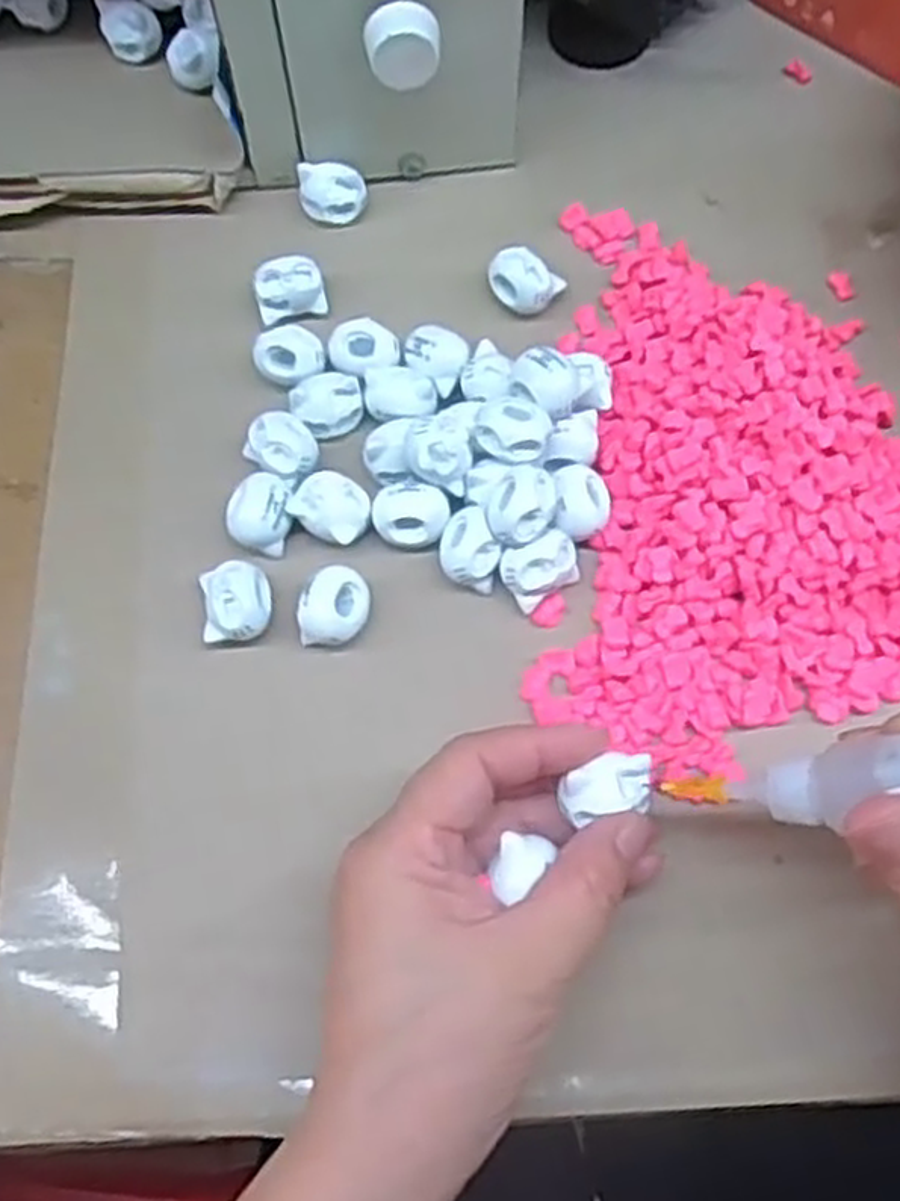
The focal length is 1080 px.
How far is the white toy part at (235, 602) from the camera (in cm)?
35.2
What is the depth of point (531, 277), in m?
0.40
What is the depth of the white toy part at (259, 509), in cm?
36.8
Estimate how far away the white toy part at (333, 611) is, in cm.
35.0
